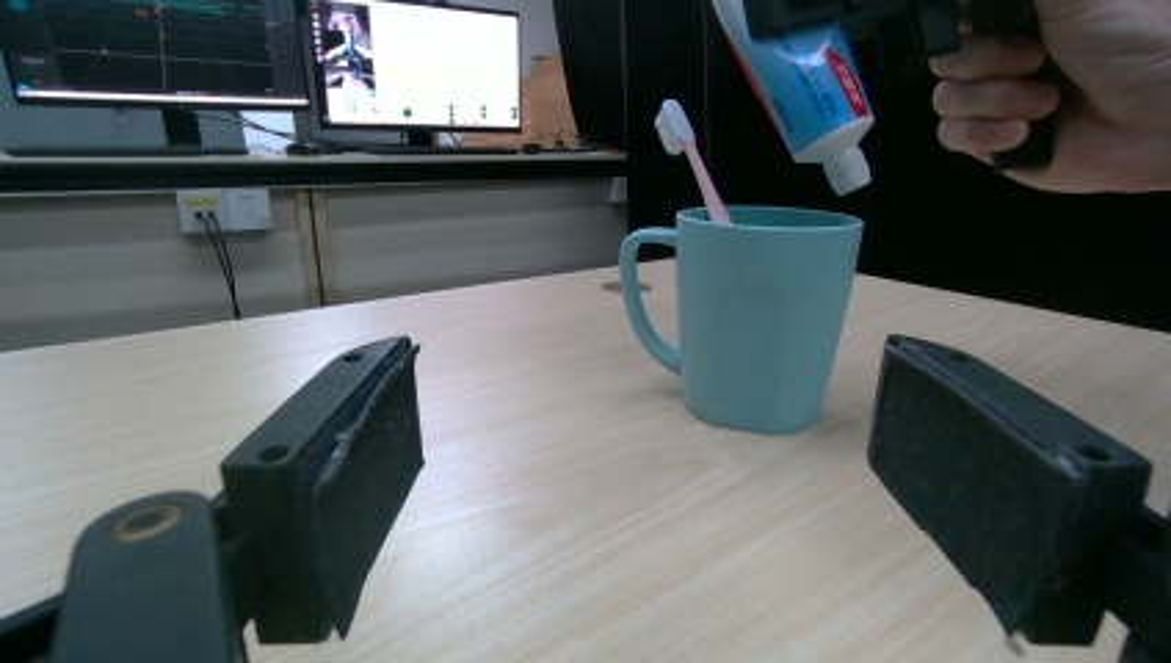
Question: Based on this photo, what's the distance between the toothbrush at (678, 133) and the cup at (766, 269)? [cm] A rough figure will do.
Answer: That's roughly 11 centimeters.

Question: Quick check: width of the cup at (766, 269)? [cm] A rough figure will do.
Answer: Something like 11 centimeters.

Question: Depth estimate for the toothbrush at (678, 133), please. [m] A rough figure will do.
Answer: 0.33 meters.

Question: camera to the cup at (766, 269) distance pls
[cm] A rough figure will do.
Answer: Depth: 26 centimeters.

